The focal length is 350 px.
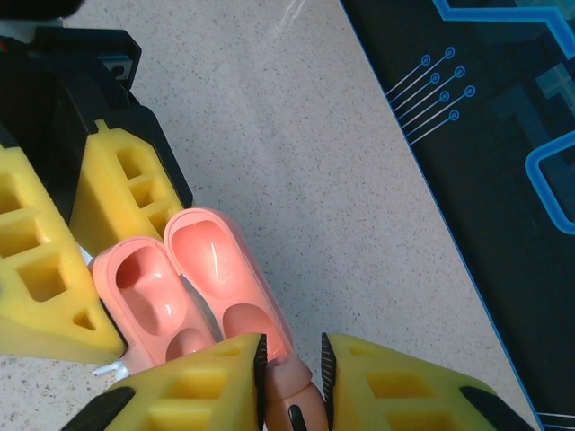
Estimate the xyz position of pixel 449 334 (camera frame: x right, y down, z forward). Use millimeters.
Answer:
(241, 173, 523)

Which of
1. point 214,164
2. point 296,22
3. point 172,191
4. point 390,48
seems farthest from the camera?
point 390,48

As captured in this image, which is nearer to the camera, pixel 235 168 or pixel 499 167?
pixel 235 168

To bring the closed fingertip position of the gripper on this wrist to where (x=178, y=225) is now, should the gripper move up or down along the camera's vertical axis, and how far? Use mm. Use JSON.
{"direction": "up", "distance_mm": 33}

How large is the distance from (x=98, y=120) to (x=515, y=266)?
62.4 cm

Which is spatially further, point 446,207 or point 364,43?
point 364,43

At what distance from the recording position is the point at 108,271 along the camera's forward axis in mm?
92

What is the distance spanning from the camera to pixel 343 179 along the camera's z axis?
0.529 metres

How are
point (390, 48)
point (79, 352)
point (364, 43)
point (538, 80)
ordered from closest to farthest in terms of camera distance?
1. point (79, 352)
2. point (538, 80)
3. point (390, 48)
4. point (364, 43)

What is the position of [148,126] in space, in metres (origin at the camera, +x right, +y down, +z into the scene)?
(-0.049, -0.032, 0.122)

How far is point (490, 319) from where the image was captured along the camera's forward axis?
58.1 cm

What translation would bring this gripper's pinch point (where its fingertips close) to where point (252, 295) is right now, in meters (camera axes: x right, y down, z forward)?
(-0.012, -0.012, 0.009)

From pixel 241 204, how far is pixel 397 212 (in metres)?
0.266

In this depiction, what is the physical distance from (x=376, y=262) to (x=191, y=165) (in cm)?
28.5

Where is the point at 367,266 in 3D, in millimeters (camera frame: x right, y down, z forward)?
(109, 66, 491)

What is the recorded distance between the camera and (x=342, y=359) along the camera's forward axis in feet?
0.237

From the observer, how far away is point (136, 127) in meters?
0.119

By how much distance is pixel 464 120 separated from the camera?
1.884 ft

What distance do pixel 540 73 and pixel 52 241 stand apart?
60.0 centimetres

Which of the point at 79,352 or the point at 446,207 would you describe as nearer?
the point at 79,352

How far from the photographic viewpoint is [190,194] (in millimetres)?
128

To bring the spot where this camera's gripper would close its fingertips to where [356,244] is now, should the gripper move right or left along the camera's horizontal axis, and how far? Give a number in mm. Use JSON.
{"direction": "right", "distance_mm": 93}

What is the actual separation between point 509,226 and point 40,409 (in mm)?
627

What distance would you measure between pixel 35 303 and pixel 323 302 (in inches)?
14.84

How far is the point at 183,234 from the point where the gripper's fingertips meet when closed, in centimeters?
4.5

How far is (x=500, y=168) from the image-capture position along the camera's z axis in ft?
1.788

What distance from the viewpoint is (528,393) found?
0.575 meters
